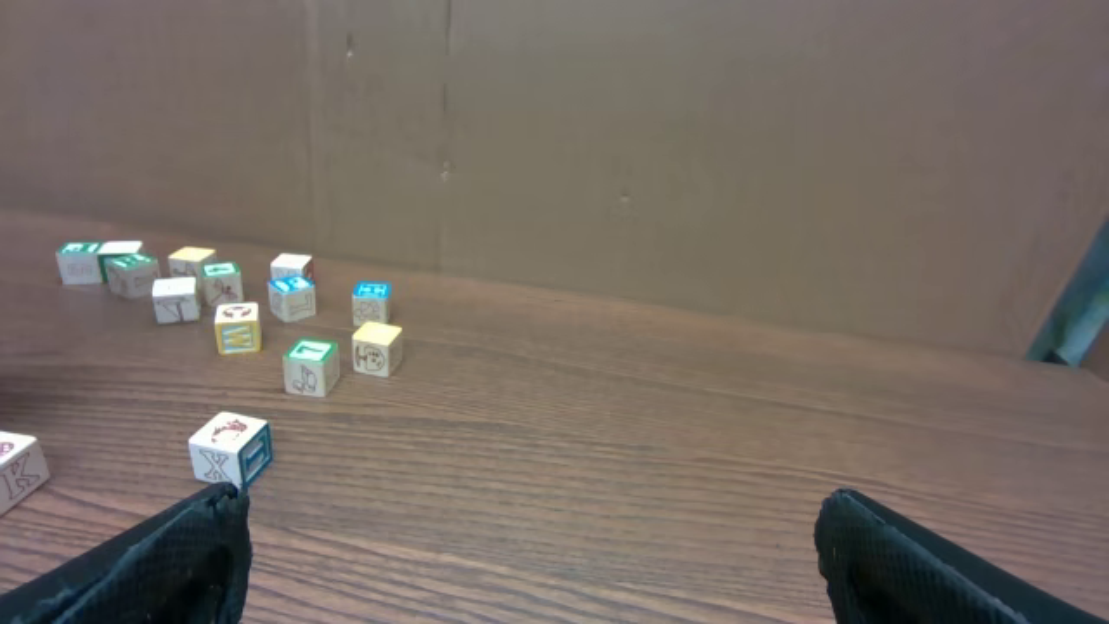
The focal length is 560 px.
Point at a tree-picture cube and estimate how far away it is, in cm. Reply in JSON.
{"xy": [378, 349], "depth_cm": 43.3}
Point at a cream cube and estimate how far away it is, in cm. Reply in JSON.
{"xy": [25, 474], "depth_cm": 29.8}
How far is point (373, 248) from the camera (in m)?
0.641
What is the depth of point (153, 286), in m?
0.469
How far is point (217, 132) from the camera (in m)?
0.606
